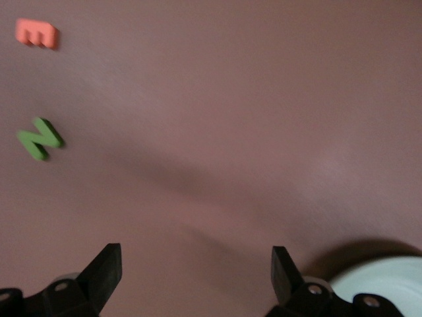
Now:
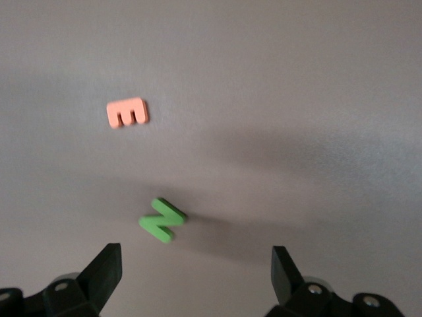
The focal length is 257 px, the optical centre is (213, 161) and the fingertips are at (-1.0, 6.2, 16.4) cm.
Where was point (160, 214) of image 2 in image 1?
[38, 132]
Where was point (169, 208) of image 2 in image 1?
[49, 129]
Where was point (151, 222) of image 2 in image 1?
[27, 137]
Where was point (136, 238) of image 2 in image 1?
[7, 147]
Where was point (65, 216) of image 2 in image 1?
out of view
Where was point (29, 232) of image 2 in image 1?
out of view
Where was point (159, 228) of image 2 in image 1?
[33, 144]
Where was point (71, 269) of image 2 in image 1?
out of view
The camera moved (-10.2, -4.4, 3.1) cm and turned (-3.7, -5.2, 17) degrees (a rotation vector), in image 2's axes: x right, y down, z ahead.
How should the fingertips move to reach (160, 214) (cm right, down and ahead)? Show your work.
In image 1: (38, 132)
Lens distortion: small
With the camera's turn undone = (38, 132) rotated by (3.7, 5.2, -17) degrees = (66, 164)
Shift in x = 66 - 160 = -94 px
Pixels from centre = 66 - 213 = -147 px
Depth = (focal length * move right - pixels from centre * move ahead) / shift = (257 * (-10.2) - (-147) * 3.1) / (-94) = (-2621.4 - (-455.7)) / (-94) = -2165.7 / (-94) = 23.0 cm
Right of the camera = (x - centre x) * depth / focal length = (160 - 213) * 23.0 / 257 = -4.7 cm
Down from the camera = (y - centre y) * depth / focal length = (214 - 161) * 23.0 / 257 = 4.7 cm
From the fingertips = (right, down, depth) - fingertips = (-4.7, 4.7, 23.0) - (-1.0, 6.2, 16.4) = (-3.7, -1.5, 6.6) cm
Between the fingers? no
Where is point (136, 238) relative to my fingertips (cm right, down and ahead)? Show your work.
In image 1: (7, 147)
Lens distortion: small
With the camera's turn undone = (7, 147) rotated by (3.7, 5.2, -17) degrees = (45, 186)
Shift in x = 45 - 136 = -91 px
Pixels from centre = 45 - 213 = -168 px
Depth = (focal length * move right - pixels from centre * move ahead) / shift = (257 * (-10.2) - (-168) * 3.1) / (-91) = (-2621.4 - (-520.8)) / (-91) = -2100.6 / (-91) = 23.1 cm
Right of the camera = (x - centre x) * depth / focal length = (136 - 213) * 23.1 / 257 = -6.9 cm
Down from the camera = (y - centre y) * depth / focal length = (238 - 161) * 23.1 / 257 = 6.9 cm
From the fingertips = (right, down, depth) - fingertips = (-6.9, 6.9, 23.1) - (-1.0, 6.2, 16.4) = (-5.9, 0.7, 6.7) cm
Between the fingers? no
